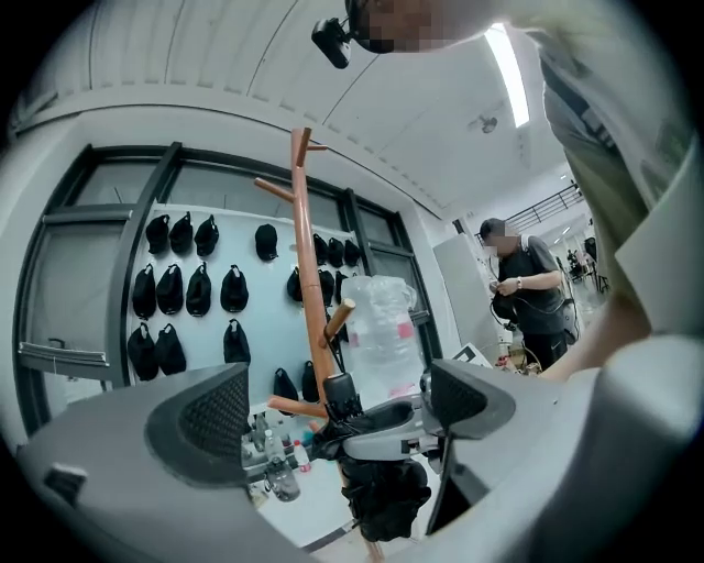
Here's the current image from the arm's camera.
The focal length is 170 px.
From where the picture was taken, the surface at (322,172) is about 1.44 m away.
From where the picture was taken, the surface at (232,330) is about 0.74 m away.
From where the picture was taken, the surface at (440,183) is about 2.17 m away.
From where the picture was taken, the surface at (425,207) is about 2.42 m away.
